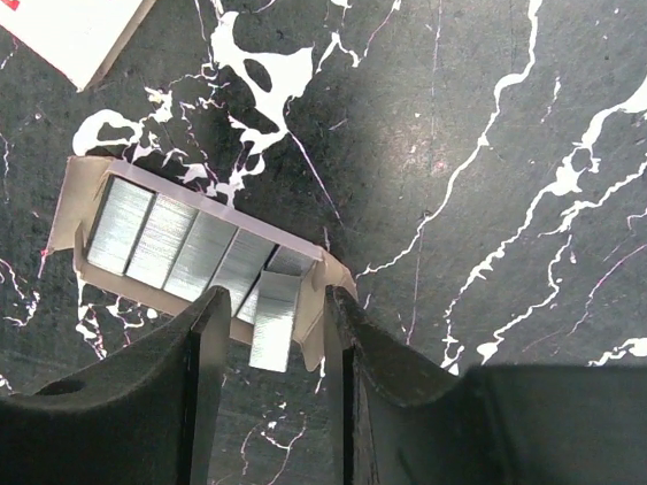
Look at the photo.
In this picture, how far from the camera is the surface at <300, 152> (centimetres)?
about 14.3 cm
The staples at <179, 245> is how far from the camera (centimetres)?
about 15.2 cm
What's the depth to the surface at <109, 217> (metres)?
about 0.147 m
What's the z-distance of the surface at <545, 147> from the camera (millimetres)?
about 143 mm
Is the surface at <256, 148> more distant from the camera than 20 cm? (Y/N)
N
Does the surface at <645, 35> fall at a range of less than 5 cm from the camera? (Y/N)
N
